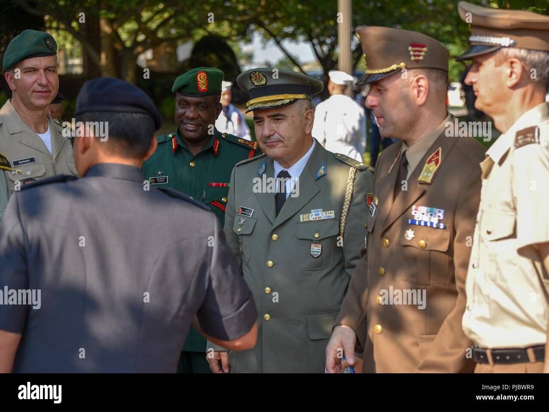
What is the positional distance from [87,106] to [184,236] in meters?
0.55

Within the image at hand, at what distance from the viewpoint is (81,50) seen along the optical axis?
93.3 feet

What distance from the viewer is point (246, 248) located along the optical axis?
3.98 meters

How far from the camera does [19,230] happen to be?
2.27 m

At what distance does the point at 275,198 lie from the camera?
4.01 metres

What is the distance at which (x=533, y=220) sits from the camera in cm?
228

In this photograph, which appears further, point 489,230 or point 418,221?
point 418,221

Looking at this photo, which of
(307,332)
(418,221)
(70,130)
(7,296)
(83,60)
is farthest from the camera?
(83,60)

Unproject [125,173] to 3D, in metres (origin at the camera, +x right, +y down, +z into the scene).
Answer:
(-0.51, -0.11, 2.40)

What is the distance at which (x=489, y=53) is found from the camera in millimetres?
2600

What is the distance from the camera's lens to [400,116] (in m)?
3.06

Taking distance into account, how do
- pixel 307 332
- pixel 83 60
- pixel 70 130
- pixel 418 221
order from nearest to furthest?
pixel 418 221 < pixel 307 332 < pixel 70 130 < pixel 83 60

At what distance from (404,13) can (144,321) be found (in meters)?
23.6

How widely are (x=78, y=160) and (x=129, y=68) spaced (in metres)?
20.9

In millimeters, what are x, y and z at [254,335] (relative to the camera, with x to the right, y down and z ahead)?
(-74, 474, 2598)

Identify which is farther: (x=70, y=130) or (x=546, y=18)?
(x=70, y=130)

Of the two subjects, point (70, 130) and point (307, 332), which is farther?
point (70, 130)

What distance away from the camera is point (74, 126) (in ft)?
8.32

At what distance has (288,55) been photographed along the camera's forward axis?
27.6 meters

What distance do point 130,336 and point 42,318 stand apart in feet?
0.95

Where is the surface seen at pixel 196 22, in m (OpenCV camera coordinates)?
(-2.55, -5.98, 23.07)

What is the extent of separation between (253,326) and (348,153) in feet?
22.7

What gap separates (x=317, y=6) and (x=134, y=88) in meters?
20.8
